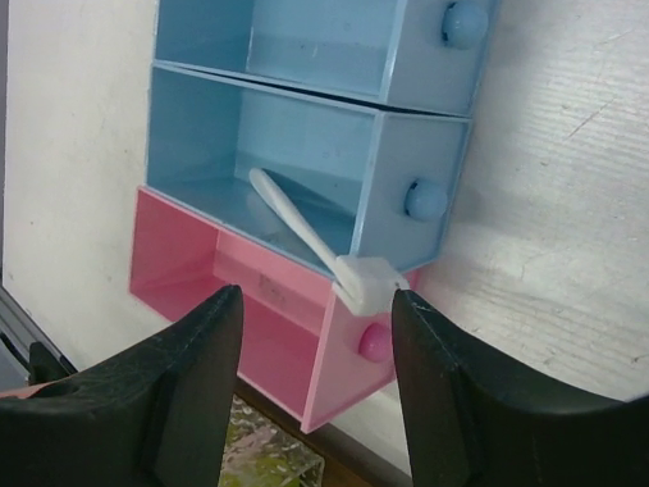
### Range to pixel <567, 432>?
Roughly 1.8 inches.

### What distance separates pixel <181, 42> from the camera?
Roughly 11.5 inches.

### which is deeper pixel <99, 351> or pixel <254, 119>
Pixel <99, 351>.

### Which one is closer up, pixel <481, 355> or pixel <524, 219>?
Pixel <481, 355>.

